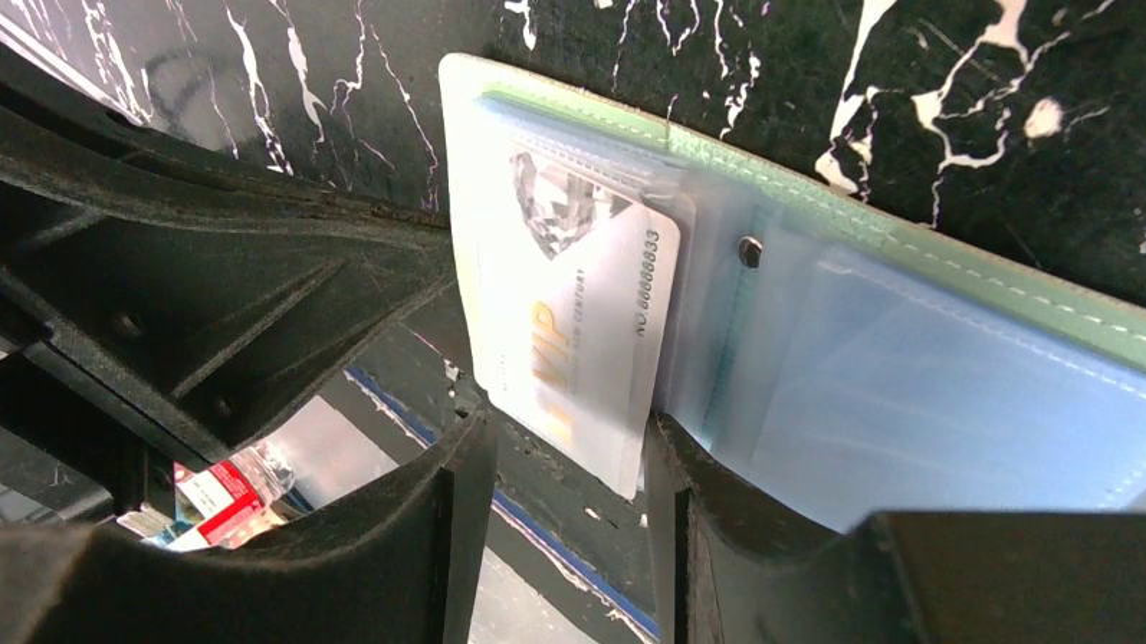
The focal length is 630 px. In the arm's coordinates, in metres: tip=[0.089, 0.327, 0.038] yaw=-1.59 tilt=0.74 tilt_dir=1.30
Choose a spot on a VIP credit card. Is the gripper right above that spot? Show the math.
VIP credit card: at (574, 255)
Spot straight below the gripper: (593, 403)
Gap right in the image ≈ -0.004 m
Gap up in the image ≈ 0.041 m
Image right, in the arm's axes = (cos(yaw), sin(yaw)) = (cos(-1.59), sin(-1.59)) = (-0.019, -1.000)
Image up, in the arm's axes = (-sin(yaw), cos(yaw)) = (1.000, -0.019)
Move = gap right × image right + gap up × image up = -0.004 × (-0.019, -1.000) + 0.041 × (1.000, -0.019) = (0.041, 0.003) m
Goal = tip + move = (0.089, 0.327) + (0.041, 0.003) = (0.130, 0.330) m
Distance to move = √(0.041² + 0.003²) = 0.041 m
Lined up (within 0.02 m)? 0.041 ≥ 0.02, so no
